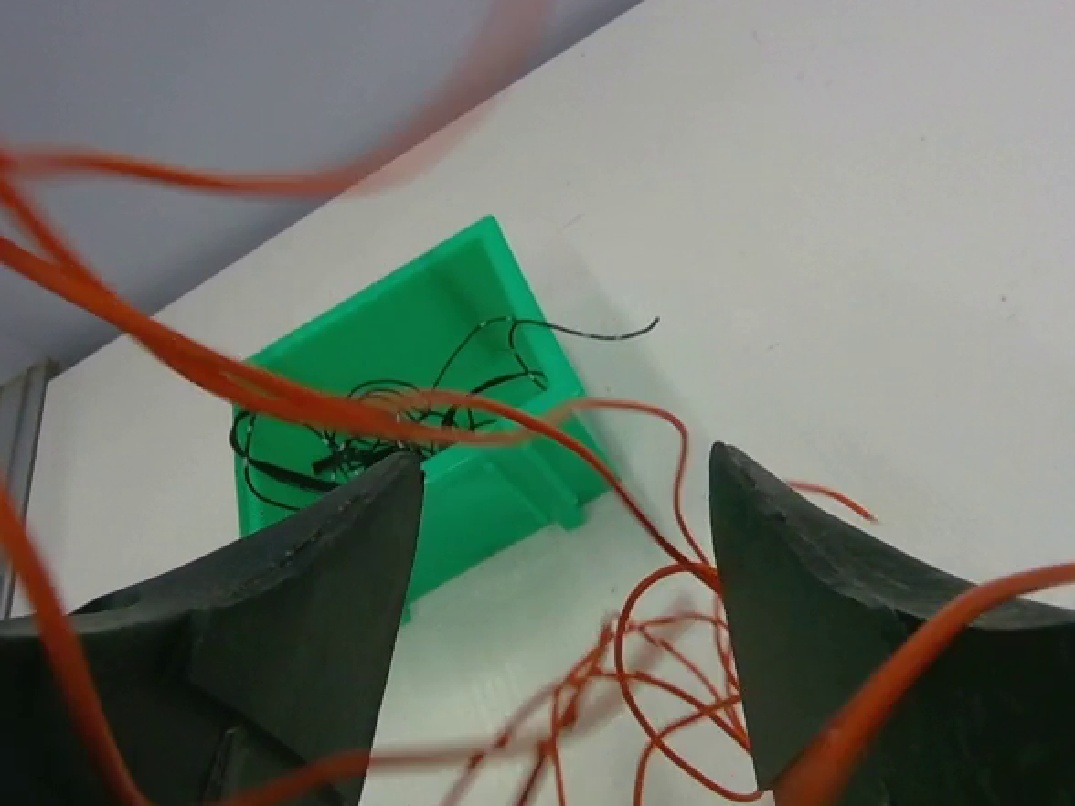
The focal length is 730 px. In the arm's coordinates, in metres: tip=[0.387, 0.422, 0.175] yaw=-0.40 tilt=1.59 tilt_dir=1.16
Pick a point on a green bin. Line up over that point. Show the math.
Green bin: at (489, 496)
Spot straight below the gripper: (711, 683)
Offset right in the picture ≈ -0.068 m
Offset up in the picture ≈ 0.063 m
Picture right, in the arm's axes = (cos(yaw), sin(yaw)) = (cos(-0.40), sin(-0.40)) = (0.921, -0.389)
Picture up, in the arm's axes = (-sin(yaw), cos(yaw)) = (0.389, 0.921)
Move = offset right * picture right + offset up * picture up = -0.068 * (0.921, -0.389) + 0.063 * (0.389, 0.921) = (-0.038, 0.084) m
Target = tip + move = (0.387, 0.422) + (-0.038, 0.084) = (0.349, 0.506) m
Length of the move = sqrt((-0.038)^2 + 0.084^2) = 0.092 m
Lined up to begin with (within 0.02 m)? 0.092 >= 0.02, so no
